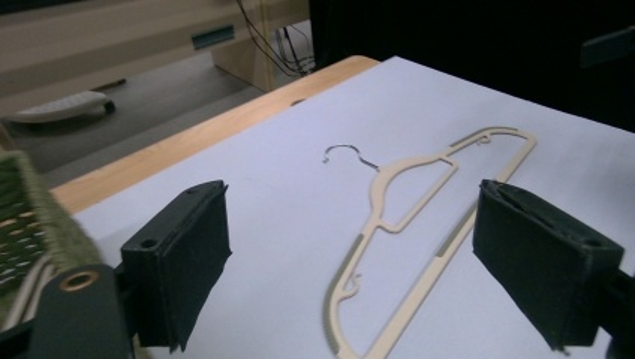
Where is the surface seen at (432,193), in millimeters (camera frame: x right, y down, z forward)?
(136, 18, 380)

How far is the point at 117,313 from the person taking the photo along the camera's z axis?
53mm

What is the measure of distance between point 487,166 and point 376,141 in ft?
0.49

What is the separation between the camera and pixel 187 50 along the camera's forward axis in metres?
1.43

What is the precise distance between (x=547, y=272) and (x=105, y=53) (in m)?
1.52

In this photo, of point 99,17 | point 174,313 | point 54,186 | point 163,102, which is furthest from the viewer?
point 163,102

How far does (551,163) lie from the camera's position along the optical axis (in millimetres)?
420

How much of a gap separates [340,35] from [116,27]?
0.92m

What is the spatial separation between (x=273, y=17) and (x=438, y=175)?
1512 mm

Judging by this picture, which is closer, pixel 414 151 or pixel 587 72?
pixel 414 151

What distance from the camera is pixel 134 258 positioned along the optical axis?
2.51 inches

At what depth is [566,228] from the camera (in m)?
0.07

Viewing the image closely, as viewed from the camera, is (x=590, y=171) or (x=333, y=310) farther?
(x=590, y=171)

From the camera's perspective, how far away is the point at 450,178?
15.85 inches

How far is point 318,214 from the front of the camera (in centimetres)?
36.3

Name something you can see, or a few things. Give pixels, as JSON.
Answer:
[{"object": "hanger", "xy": [409, 213]}]

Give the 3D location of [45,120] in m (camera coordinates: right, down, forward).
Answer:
(-1.286, -0.277, 1.526)

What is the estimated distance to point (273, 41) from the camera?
185.2 cm
